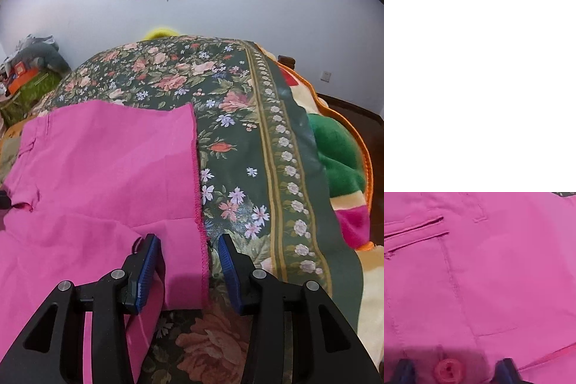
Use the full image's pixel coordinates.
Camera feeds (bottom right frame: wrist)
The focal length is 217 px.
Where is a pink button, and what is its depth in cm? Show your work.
Pixel: (447, 371)
Edge pixels: (433, 372), (463, 372)
Size in pixels = 463 - 433 = 30 px
Actual size ≈ 1.6 cm
Distance from the camera = focal length · actual size / size in pixels = 217 · 1.6 / 30 = 11.6 cm
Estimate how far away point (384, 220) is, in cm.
12.4
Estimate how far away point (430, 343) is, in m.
0.115
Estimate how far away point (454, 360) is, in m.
0.113
